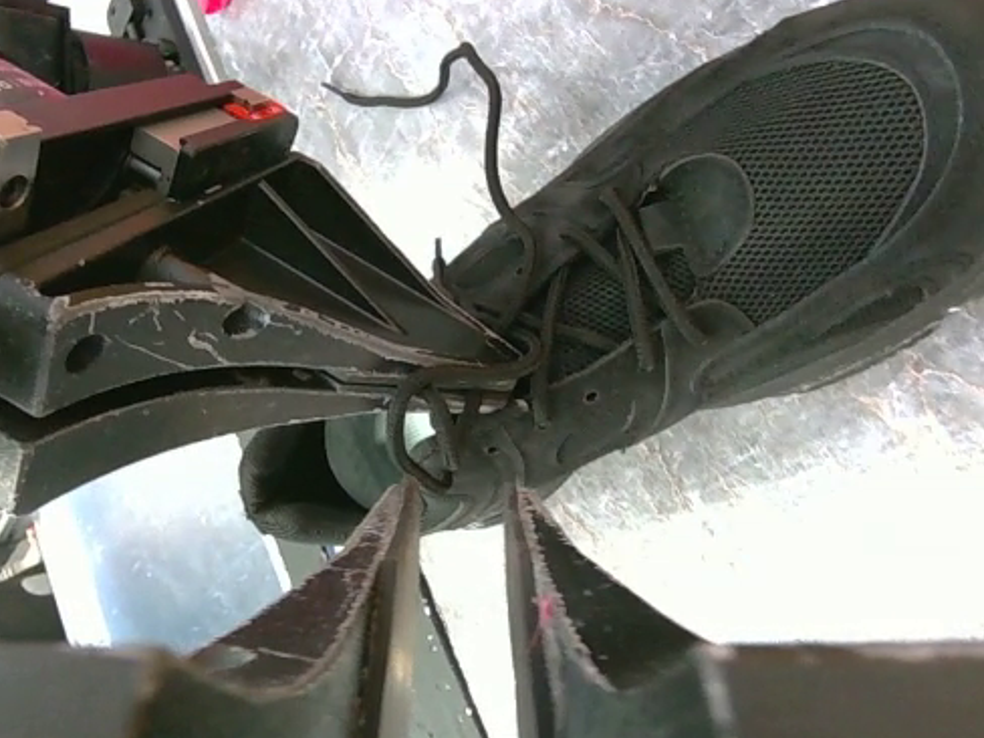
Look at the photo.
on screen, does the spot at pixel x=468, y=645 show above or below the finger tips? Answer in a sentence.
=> In the photo, the spot at pixel x=468, y=645 is below the finger tips.
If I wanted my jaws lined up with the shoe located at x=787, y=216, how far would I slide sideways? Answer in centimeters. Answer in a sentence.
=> Measured left/right from the fingertips, the shoe located at x=787, y=216 sits 7.6 centimeters to the right.
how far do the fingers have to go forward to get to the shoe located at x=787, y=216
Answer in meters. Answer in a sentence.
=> Depth-wise, along the approach, the shoe located at x=787, y=216 lies in front of the fingers by 0.070 meters.
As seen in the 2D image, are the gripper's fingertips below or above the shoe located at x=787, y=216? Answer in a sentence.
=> The gripper's fingertips appear below the shoe located at x=787, y=216 in the 2D image.
